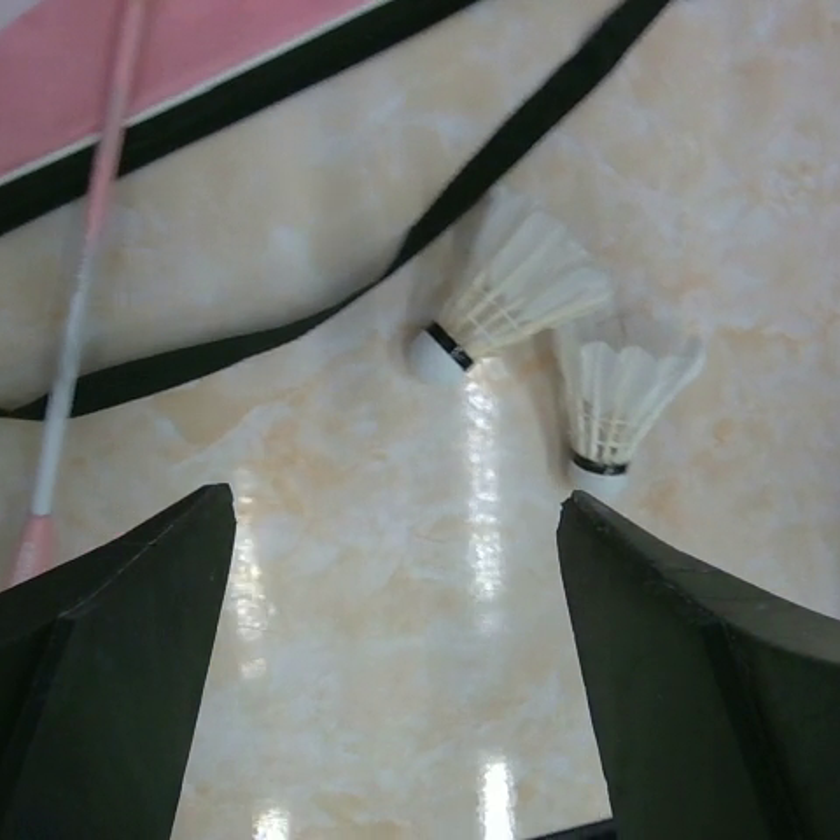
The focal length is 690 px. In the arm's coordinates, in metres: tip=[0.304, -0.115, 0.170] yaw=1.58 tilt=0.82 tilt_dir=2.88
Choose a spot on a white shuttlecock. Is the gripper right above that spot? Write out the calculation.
White shuttlecock: pixel (531, 279)
Going straight down, the gripper lands at: (296, 435)
Gap right in the image: about 0.086 m
Gap up in the image: about 0.064 m
Image right, in the arm's axes = (cos(yaw), sin(yaw)) = (cos(1.58), sin(1.58)) = (-0.009, 1.000)
Image up, in the arm's axes = (-sin(yaw), cos(yaw)) = (-1.000, -0.009)
Move = gap right * image right + gap up * image up = 0.086 * (-0.009, 1.000) + 0.064 * (-1.000, -0.009) = (-0.065, 0.085) m
Target = tip + move = (0.304, -0.115) + (-0.065, 0.085) = (0.239, -0.030) m
Length of the move = sqrt((-0.065)^2 + 0.085^2) = 0.107 m
Lined up (within 0.02 m)? 0.107 >= 0.02, so no
